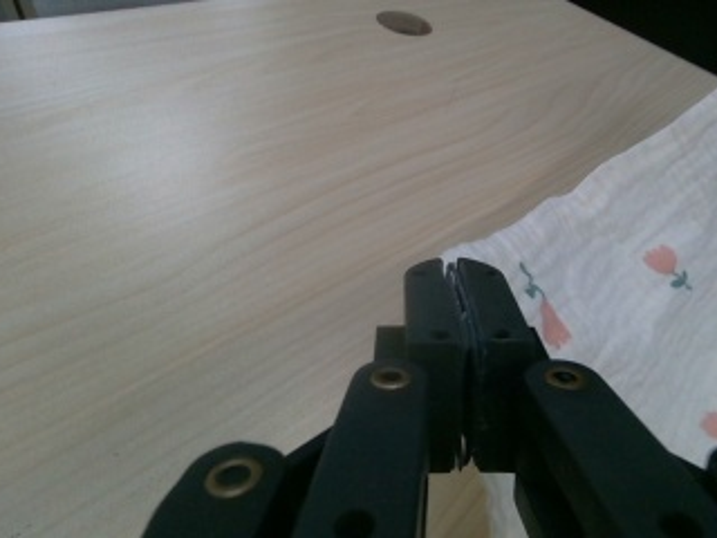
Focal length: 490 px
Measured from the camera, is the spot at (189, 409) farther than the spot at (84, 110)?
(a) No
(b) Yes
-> (a) No
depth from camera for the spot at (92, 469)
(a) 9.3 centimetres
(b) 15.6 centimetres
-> (b) 15.6 centimetres
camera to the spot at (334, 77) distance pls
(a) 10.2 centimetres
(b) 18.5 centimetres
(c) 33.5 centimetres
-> (c) 33.5 centimetres
